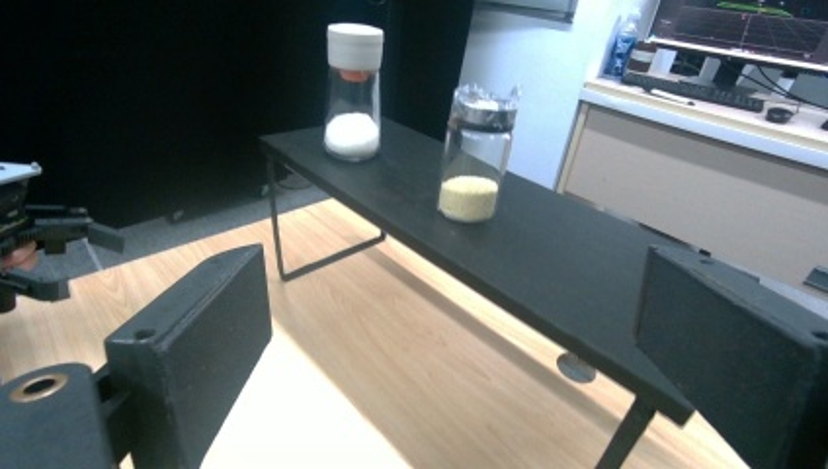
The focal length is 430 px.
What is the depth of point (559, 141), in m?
1.715
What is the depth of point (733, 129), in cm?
124.4
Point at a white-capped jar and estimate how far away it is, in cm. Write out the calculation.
Pixel: (354, 92)
Endpoints: (328, 91), (379, 93)
Size in pixels = sqrt((379 - 328)^2 + (93 - 91)^2) = 51 px
Actual size ≈ 5.7 cm
Distance = focal length * actual size / size in pixels = 430 * 5.7 / 51 = 48.1 cm
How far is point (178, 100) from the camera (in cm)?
139.8
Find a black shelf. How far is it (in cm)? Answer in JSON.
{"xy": [545, 264], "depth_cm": 34.9}
